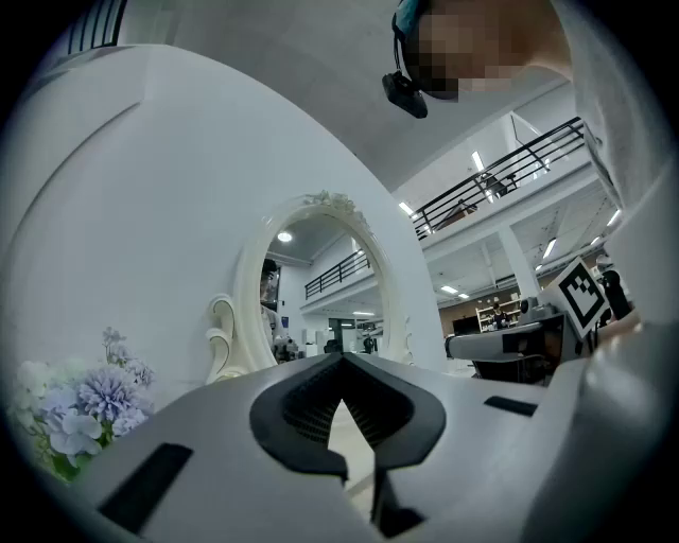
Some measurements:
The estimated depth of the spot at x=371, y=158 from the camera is 11.6 feet.
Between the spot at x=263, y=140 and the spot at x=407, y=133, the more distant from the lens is the spot at x=407, y=133.
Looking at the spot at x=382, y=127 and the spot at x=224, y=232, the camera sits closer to the spot at x=224, y=232.
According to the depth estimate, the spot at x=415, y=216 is 10.9 feet from the camera.
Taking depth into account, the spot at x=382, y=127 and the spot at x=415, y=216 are 7.3 feet apart.
